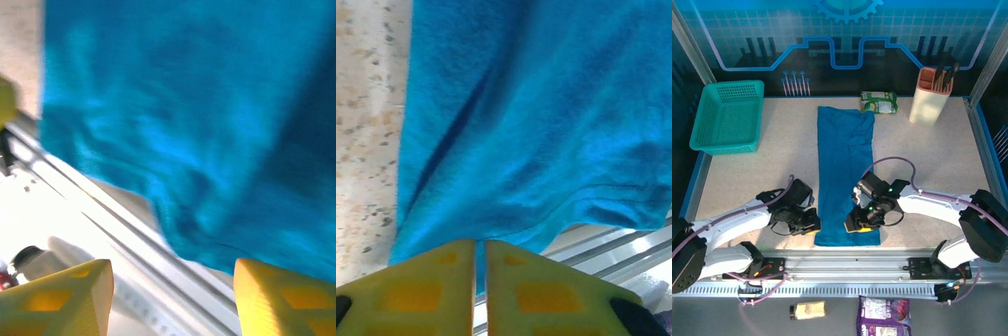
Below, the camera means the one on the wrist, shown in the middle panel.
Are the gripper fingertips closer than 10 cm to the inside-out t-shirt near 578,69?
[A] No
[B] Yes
B
